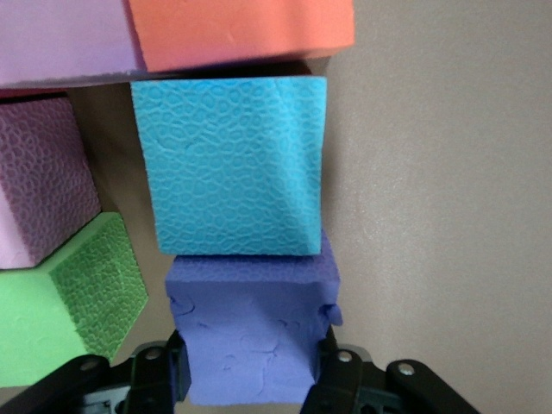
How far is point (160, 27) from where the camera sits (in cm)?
9.2

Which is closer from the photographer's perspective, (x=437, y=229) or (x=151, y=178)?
(x=151, y=178)

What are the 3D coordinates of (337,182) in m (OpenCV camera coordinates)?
(0.030, -0.014, 0.168)

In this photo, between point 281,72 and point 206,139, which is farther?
point 281,72

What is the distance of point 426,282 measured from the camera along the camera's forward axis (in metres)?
0.187

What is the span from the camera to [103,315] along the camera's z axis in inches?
6.24

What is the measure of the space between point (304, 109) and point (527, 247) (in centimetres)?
15.5

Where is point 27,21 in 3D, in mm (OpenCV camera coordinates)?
(-69, -52, 91)

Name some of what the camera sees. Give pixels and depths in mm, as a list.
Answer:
- cyan cube [233, 164]: 105 mm
- purple cube [250, 328]: 121 mm

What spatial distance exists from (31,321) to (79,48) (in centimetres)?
11.2

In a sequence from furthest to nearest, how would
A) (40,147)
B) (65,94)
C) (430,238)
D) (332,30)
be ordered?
(430,238), (65,94), (40,147), (332,30)

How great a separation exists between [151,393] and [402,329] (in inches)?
6.21

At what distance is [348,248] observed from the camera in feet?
0.596

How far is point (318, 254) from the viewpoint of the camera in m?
0.125

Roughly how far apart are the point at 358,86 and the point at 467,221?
0.295 feet

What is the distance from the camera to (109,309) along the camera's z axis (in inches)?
6.45

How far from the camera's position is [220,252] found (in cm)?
11.8

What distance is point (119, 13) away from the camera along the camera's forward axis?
0.296 ft
